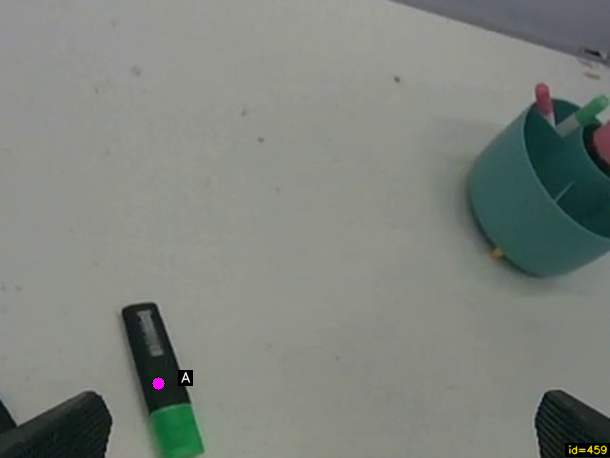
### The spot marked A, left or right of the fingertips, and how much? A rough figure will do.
11 centimeters left

